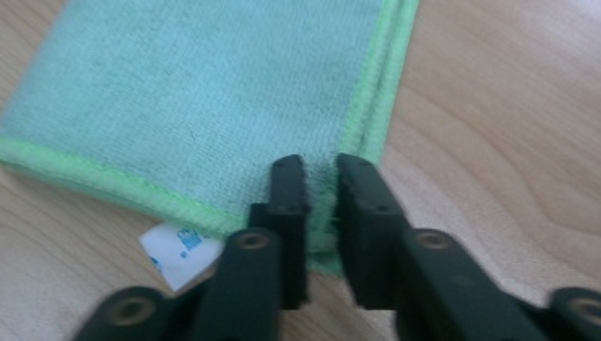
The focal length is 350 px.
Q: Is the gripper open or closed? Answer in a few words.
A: Partly open, with a narrow gap
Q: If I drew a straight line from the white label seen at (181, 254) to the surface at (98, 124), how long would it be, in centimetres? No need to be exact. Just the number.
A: 5
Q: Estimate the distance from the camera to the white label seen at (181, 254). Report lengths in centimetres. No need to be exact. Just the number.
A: 11
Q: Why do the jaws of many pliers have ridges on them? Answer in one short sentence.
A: The ridges help the jaws grip things without slipping.
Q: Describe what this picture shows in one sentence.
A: A black gripper is at the edge of a folded blue-green cloth with a bright green border and a white tag, lying on a wood-grain surface.
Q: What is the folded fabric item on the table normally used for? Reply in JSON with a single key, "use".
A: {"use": "wiping, cleaning or drying things"}
